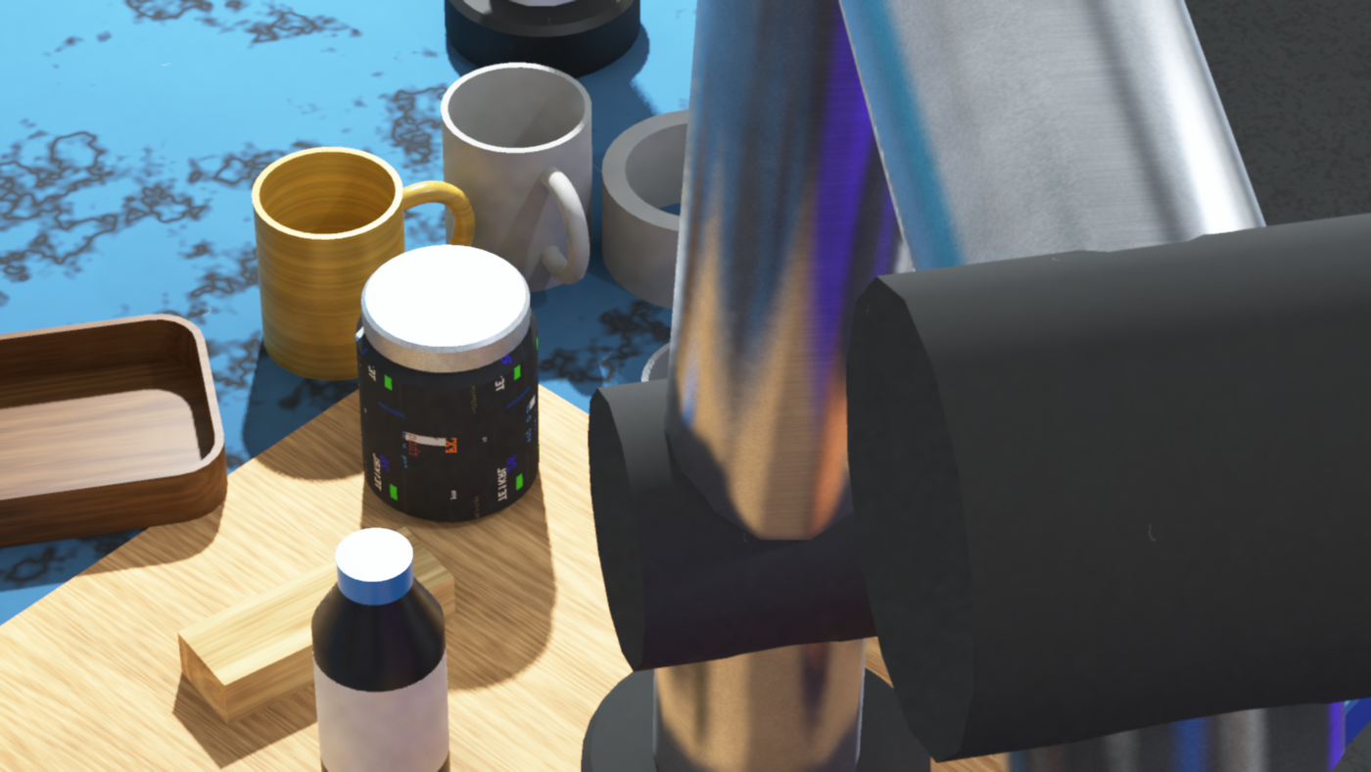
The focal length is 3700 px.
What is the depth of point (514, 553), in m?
1.630
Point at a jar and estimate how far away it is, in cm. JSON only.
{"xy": [449, 384], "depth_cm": 158.6}
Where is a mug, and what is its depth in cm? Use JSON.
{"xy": [331, 250], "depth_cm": 166.8}
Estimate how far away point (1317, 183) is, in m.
3.326
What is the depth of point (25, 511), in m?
1.617
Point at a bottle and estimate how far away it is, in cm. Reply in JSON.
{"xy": [380, 662], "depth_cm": 145.3}
